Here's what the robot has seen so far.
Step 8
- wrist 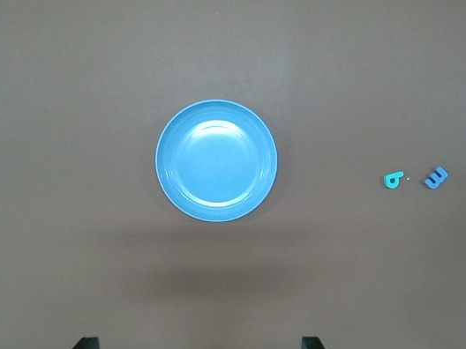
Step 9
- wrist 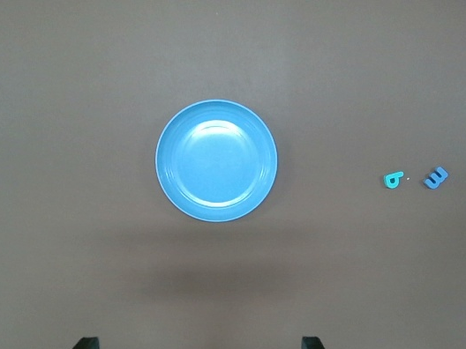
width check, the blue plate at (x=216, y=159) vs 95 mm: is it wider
Yep.
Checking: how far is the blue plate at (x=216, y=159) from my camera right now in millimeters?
Roughly 572 mm.
